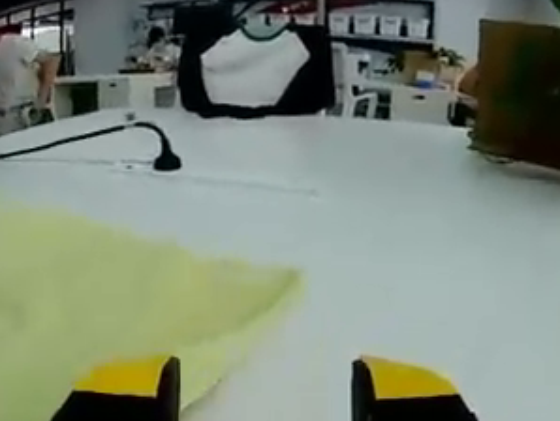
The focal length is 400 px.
Which of the spot at (237, 228) and the spot at (363, 57) is at the greater distance from the camera?
Answer: the spot at (363, 57)
How far is it from the spot at (237, 228) over to the spot at (66, 44)? Round it.
Answer: approximately 6.9 m
depth of the spot at (292, 77)
Round it.
Answer: approximately 1.1 m
please estimate depth for the spot at (275, 309)
Round it.
Answer: approximately 0.2 m
how far away is the spot at (466, 32) from the camera in this shot
Round it.
Answer: approximately 4.2 m
Is it the spot at (66, 44) or the spot at (316, 12) that's closer to the camera?
Answer: the spot at (316, 12)
